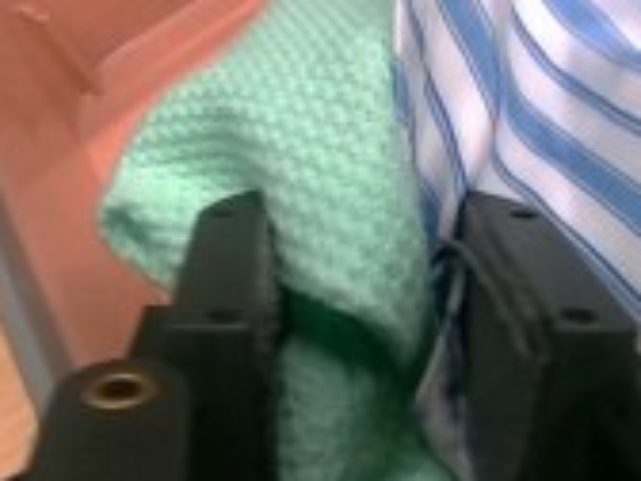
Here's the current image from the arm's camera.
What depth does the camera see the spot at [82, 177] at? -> 22.6 centimetres
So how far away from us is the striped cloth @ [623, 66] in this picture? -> 12.3 centimetres
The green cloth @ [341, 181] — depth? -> 10.4 centimetres
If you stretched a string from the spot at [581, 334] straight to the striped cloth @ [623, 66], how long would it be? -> 6.1 centimetres
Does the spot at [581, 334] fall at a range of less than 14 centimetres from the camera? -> yes
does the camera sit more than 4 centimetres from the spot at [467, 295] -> yes
